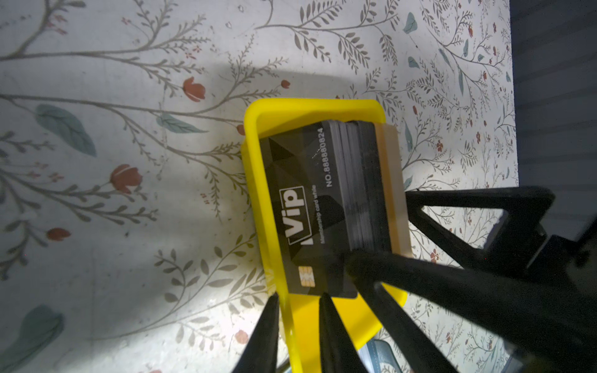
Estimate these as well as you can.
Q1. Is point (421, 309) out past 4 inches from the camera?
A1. yes

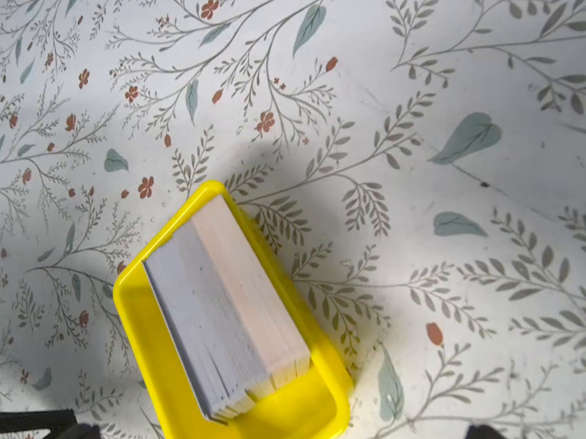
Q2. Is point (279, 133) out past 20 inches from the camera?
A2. no

